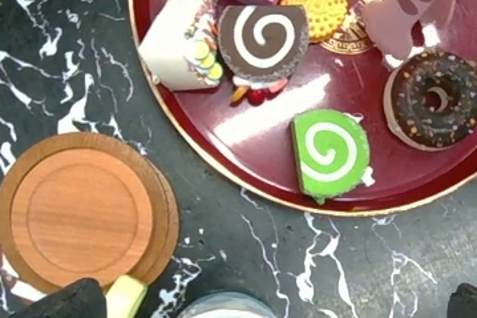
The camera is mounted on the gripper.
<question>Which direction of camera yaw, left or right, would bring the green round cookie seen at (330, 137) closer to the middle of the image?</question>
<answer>Right.</answer>
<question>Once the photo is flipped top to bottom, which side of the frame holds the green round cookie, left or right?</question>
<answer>Right.</answer>
